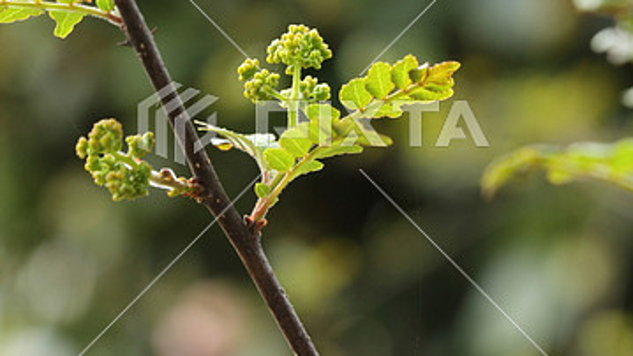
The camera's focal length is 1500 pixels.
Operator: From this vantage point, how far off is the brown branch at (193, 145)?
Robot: 295 mm.
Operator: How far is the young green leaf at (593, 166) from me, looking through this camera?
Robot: 327 mm.
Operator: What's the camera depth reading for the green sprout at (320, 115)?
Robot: 317 mm.
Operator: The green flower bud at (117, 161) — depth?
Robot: 311 mm.
